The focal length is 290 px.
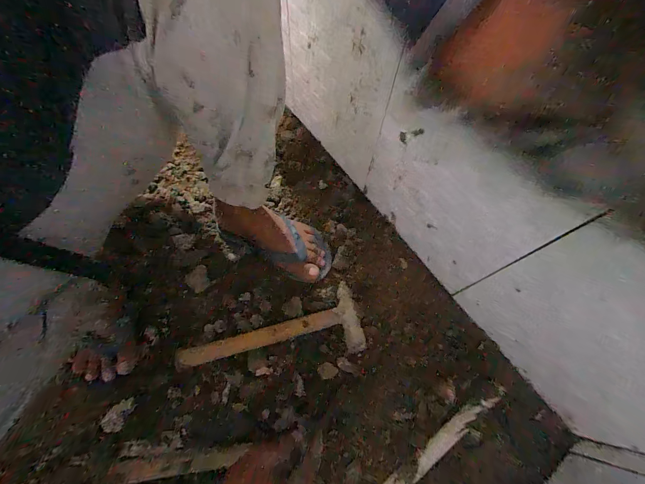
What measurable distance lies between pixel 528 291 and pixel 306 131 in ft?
1.723

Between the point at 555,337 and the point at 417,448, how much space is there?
0.860 ft

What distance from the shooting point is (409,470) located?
435mm

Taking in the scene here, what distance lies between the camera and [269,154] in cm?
36.2

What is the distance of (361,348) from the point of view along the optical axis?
0.481 meters

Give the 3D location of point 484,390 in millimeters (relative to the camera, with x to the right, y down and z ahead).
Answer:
(266, 245, 478)

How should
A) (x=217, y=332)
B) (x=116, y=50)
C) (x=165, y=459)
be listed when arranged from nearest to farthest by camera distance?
(x=116, y=50), (x=165, y=459), (x=217, y=332)

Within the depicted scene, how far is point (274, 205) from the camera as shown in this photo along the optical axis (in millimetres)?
617

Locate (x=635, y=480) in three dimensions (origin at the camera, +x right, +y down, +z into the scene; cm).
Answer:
(38.9, 29.7, 36.1)

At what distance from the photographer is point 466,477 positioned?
0.417m

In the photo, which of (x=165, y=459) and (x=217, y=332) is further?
(x=217, y=332)

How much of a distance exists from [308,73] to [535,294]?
0.490 m

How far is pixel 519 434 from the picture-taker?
1.425 ft

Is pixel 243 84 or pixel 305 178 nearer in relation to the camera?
pixel 243 84

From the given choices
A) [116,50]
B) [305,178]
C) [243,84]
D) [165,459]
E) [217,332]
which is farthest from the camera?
[305,178]

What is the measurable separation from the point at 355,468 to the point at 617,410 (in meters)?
0.348

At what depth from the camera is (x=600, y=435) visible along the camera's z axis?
0.380 metres

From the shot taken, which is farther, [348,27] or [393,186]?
[393,186]

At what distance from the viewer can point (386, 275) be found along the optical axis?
54.7 cm

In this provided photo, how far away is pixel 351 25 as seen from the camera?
0.367 meters

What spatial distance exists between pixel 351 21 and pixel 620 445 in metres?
0.629

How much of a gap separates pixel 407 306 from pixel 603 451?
30.4 cm

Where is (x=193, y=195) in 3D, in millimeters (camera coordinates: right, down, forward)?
(-272, -99, 611)
